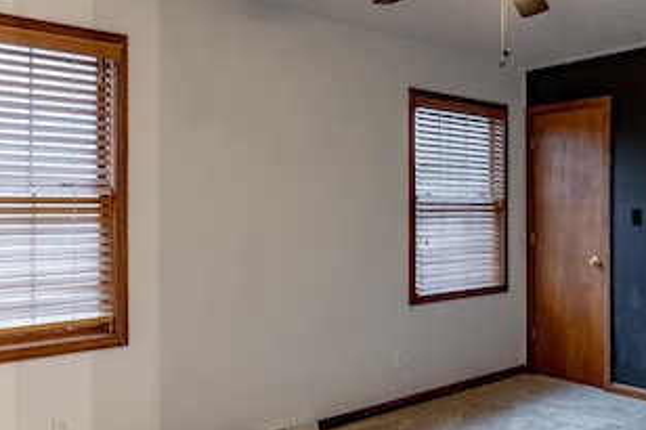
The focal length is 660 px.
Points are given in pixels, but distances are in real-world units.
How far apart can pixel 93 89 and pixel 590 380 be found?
3732 mm

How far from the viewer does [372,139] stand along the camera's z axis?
13.7ft

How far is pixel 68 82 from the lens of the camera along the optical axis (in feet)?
10.1

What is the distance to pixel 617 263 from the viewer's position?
14.5 feet

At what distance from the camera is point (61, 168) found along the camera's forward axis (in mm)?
3083

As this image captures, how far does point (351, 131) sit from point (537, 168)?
5.75ft

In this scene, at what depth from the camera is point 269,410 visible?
3.72 m

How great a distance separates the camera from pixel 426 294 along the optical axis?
4465 millimetres

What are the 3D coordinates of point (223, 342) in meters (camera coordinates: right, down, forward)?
(-0.51, 0.67, 3.55)

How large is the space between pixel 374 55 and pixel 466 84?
87 centimetres

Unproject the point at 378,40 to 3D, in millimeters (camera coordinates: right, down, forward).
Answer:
(367, -1110, 4190)

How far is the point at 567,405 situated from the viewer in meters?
4.18

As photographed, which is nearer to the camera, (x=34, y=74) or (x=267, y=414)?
(x=34, y=74)

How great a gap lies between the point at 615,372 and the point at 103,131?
362 centimetres

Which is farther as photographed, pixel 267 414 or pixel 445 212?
pixel 445 212

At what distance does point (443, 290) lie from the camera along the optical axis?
15.0 feet

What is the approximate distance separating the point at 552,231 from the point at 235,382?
2657mm

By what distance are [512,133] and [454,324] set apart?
5.10 feet

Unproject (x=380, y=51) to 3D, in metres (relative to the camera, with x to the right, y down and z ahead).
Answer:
(0.38, -1.05, 4.20)

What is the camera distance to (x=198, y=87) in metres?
3.45

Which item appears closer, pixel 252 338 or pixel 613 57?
pixel 252 338

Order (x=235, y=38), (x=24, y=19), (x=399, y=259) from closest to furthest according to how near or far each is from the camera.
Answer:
(x=24, y=19), (x=235, y=38), (x=399, y=259)

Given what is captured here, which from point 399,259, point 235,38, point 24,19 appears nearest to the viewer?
point 24,19
